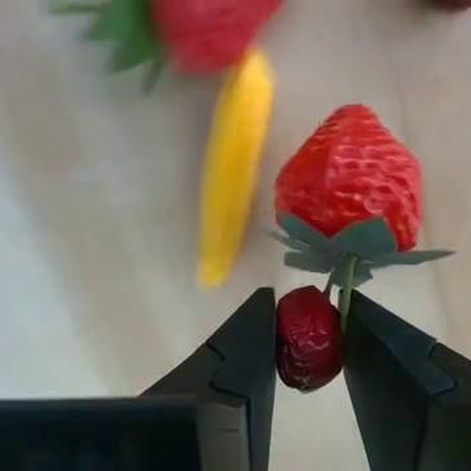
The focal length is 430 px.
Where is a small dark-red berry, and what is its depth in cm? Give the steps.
Position in the image: (308, 339)
Endpoints: (309, 285), (309, 391)
Span in the image = 391 - 285 = 106 px
True span ≈ 2.3 cm
Distance from the camera = focal length · true span / span in the image = 430 · 2.3 / 106 = 9.3 cm
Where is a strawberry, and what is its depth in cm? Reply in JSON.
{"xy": [347, 177], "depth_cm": 8.3}
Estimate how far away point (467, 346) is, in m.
0.13
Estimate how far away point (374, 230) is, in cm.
8.5
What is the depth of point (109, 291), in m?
0.14
